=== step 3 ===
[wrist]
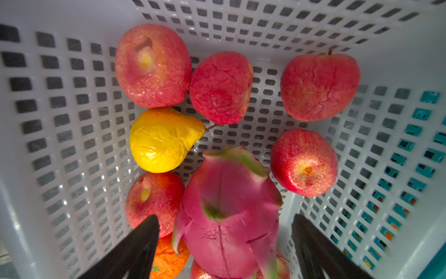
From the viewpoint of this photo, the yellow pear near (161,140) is 4.8in away.
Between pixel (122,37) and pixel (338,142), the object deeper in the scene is pixel (338,142).
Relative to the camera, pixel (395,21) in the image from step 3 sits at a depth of 3.5in.
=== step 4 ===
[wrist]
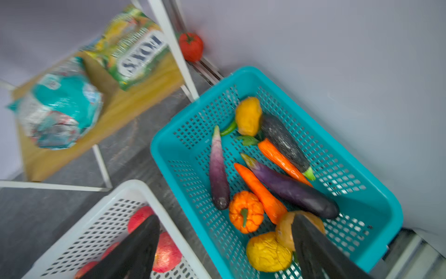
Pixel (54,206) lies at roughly 15.3in from the camera.
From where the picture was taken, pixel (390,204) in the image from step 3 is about 4.6in away.
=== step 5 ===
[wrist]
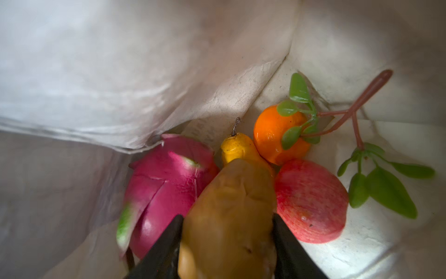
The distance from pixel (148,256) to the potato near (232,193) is 1.7in.
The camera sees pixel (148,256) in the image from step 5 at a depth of 2.4in.
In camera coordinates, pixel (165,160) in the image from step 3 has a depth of 5.1in.
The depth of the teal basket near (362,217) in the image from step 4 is 10.1in.
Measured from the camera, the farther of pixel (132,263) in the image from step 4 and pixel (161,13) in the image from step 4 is pixel (161,13) in the image from step 4.
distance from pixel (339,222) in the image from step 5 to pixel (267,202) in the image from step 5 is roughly 2.8in
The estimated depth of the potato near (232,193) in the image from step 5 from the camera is 3.3in.
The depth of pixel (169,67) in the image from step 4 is 10.9in.
